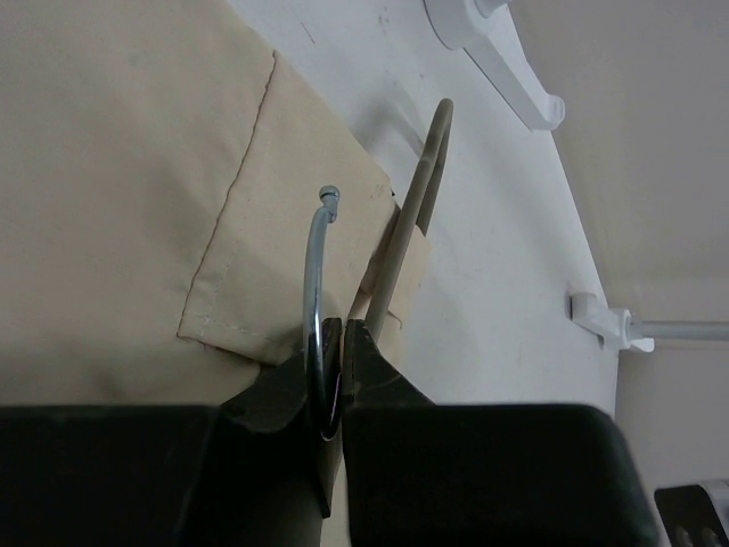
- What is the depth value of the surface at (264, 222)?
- The camera is 17 centimeters from the surface at (264, 222).
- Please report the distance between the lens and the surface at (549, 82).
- It's roughly 47 centimeters from the lens.
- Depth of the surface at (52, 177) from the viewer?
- Looks like 12 centimeters.
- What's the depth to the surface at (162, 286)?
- The surface at (162, 286) sits about 14 centimeters away.
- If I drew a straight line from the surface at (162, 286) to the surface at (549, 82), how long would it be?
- Roughly 47 centimeters.
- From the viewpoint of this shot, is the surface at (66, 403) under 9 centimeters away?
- no
